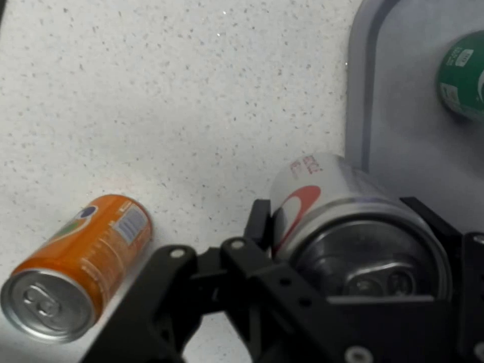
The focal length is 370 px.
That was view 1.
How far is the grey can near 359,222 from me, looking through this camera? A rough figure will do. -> 123 mm.
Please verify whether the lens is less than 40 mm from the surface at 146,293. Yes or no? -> No.
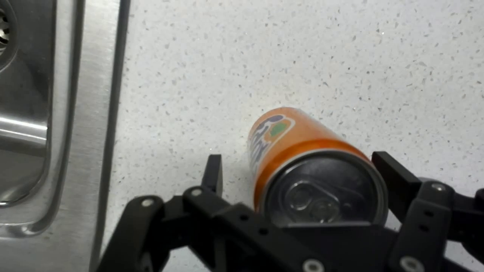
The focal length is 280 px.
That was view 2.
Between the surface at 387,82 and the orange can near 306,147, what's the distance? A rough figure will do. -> 127 mm.
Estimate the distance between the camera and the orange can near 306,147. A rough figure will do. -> 118 mm.
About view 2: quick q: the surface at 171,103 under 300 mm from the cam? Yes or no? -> Yes.
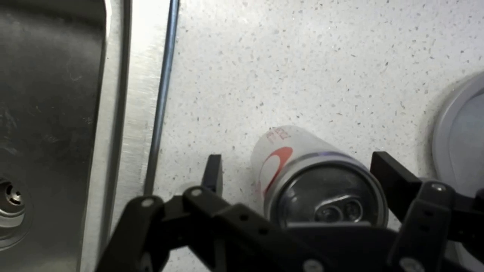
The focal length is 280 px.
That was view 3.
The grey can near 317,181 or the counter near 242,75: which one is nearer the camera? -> The grey can.
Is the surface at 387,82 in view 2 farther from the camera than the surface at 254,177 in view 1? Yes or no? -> No.
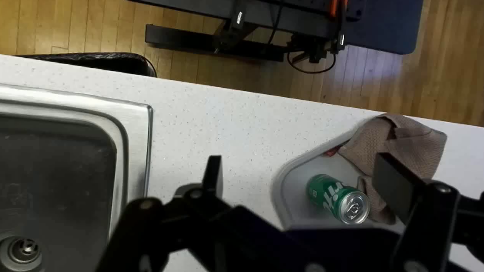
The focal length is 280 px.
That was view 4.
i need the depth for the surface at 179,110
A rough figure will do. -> 450 mm.
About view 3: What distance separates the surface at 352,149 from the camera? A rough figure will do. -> 230 mm.
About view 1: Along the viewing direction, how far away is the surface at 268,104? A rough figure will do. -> 268 mm.
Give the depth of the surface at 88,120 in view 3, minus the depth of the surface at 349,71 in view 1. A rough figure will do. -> 99 mm.
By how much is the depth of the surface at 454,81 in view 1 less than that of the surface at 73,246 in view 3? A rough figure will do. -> 149 mm.
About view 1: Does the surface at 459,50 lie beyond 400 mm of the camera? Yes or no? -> No.
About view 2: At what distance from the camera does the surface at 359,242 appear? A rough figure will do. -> 85 mm.
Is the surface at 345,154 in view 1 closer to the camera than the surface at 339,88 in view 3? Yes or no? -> No.
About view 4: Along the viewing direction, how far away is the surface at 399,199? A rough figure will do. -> 133 mm.
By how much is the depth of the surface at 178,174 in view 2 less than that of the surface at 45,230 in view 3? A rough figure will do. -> 145 mm.
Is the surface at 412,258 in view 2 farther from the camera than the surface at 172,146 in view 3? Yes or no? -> No.
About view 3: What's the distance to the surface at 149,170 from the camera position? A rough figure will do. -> 220 mm.
